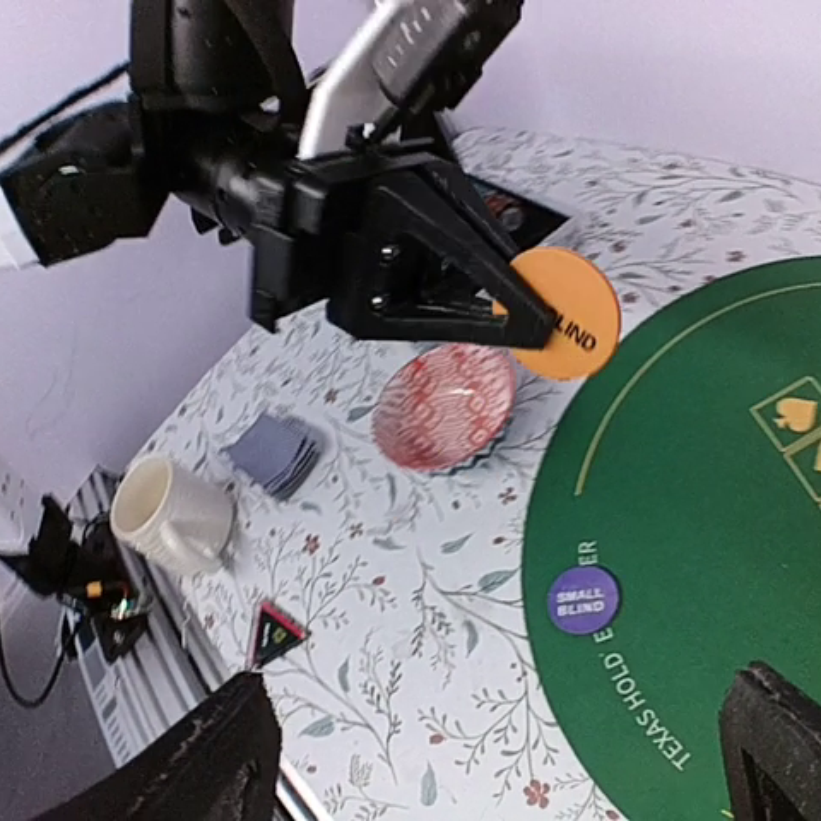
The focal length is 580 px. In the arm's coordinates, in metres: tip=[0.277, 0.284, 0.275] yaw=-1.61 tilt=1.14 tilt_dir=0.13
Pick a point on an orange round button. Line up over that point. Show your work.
Orange round button: pixel (563, 277)
Spot straight below the gripper: (660, 761)
Error right in the image ≈ 0.016 m (measured parallel to the ground, though from here the point appears left of the landing spot)
Error up in the image ≈ 0.138 m
Image right, in the arm's axes = (cos(yaw), sin(yaw)) = (cos(-1.61), sin(-1.61)) = (-0.039, -0.999)
Image up, in the arm's axes = (-sin(yaw), cos(yaw)) = (0.999, -0.039)
Move = error right * image right + error up * image up = 0.016 * (-0.039, -0.999) + 0.138 * (0.999, -0.039) = (0.137, -0.021) m
New position = tip + move = (0.277, 0.284) + (0.137, -0.021) = (0.414, 0.263) m
Distance to move = sqrt(0.137^2 + (-0.021)^2) = 0.139 m
Lined up to begin with (within 0.02 m)? 0.139 >= 0.02, so no
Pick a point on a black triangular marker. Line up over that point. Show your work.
Black triangular marker: pixel (277, 631)
Spot straight below the gripper: (660, 761)
Error right in the image ≈ -0.285 m
Error up in the image ≈ 0.110 m
Image right, in the arm's axes = (cos(yaw), sin(yaw)) = (cos(-1.61), sin(-1.61)) = (-0.039, -0.999)
Image up, in the arm's axes = (-sin(yaw), cos(yaw)) = (0.999, -0.039)
Move = error right * image right + error up * image up = -0.285 * (-0.039, -0.999) + 0.110 * (0.999, -0.039) = (0.121, 0.280) m
New position = tip + move = (0.277, 0.284) + (0.121, 0.280) = (0.398, 0.564) m
Distance to move = sqrt(0.121^2 + 0.280^2) = 0.305 m
Lined up to begin with (within 0.02 m)? 0.305 >= 0.02, so no
